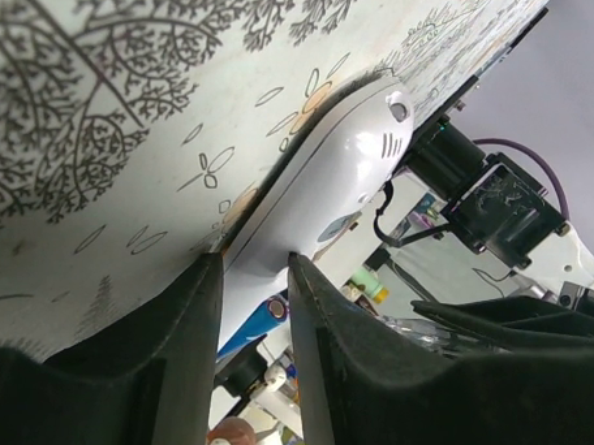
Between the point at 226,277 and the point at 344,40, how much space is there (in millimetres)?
80

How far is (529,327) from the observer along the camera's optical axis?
0.246 metres

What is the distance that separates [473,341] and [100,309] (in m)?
0.182

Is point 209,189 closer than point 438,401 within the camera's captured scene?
No

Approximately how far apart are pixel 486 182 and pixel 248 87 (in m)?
0.452

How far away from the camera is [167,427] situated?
0.061 metres

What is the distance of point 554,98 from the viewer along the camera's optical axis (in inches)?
28.11

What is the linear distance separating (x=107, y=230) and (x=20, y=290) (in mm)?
15

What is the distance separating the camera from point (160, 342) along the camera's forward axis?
80 millimetres

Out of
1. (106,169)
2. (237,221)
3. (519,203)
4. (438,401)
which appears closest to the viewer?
(438,401)

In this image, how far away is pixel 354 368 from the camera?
0.069m

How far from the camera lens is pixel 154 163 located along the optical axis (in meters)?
0.070

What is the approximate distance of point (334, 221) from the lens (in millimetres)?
142

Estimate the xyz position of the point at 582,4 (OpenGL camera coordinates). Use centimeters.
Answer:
(34.2, 26.2, -62.4)

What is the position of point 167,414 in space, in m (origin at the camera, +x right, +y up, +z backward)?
(-0.015, -0.023, -0.060)

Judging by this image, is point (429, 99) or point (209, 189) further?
point (429, 99)

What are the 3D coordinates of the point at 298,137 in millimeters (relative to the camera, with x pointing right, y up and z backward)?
(0, 21, -128)

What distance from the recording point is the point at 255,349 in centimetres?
115.1

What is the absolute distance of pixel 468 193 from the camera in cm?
49.5

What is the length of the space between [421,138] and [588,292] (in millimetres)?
260

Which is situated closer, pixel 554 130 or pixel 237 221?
pixel 237 221

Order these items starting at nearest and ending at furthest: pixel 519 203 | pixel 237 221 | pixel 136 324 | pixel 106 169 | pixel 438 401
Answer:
pixel 438 401 → pixel 106 169 → pixel 136 324 → pixel 237 221 → pixel 519 203

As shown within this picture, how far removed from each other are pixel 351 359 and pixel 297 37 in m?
0.048
